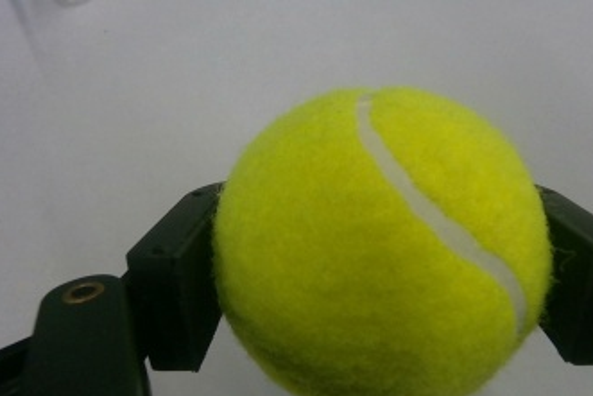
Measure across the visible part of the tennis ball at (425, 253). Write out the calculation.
Physical span ≈ 6.5 cm
Endpoints: (215, 253), (550, 253)
Span in the image = 550 - 215 = 335 px
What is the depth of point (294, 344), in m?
0.067
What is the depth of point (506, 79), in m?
0.190
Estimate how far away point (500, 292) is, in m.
0.066
